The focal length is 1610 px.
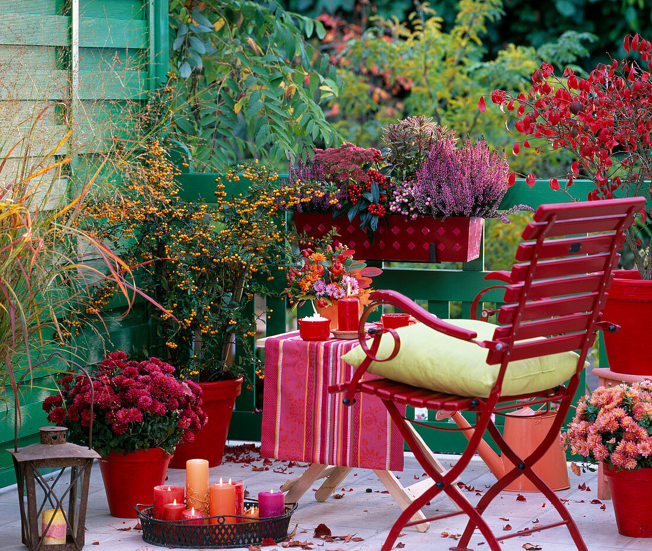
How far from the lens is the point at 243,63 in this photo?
8124mm

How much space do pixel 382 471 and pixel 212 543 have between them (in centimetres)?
67

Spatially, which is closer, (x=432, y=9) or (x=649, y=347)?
(x=649, y=347)

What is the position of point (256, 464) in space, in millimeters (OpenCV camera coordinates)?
(-285, 777, 6643)

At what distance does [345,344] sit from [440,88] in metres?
6.57

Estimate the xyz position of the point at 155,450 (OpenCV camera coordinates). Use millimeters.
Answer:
(-566, 580, 5349)

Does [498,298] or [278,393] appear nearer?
[278,393]

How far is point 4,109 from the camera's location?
5332 mm

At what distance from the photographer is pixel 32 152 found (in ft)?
18.5

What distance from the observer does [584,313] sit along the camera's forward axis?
14.1 ft

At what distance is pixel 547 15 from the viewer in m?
12.8

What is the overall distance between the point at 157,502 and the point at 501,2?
27.4 feet

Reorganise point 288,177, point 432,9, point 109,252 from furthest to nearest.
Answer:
point 432,9 → point 288,177 → point 109,252

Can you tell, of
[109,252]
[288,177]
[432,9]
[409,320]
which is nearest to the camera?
[109,252]

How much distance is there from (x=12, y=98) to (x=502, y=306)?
7.35 ft

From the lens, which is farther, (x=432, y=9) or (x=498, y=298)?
(x=432, y=9)

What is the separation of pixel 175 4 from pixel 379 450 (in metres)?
3.29

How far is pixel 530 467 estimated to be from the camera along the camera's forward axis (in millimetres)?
4554

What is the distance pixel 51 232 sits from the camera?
508cm

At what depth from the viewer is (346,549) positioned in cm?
486

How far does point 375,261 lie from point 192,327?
0.83m

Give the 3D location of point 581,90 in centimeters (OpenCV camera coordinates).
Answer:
(87, -63, 549)

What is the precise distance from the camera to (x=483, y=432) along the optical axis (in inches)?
154
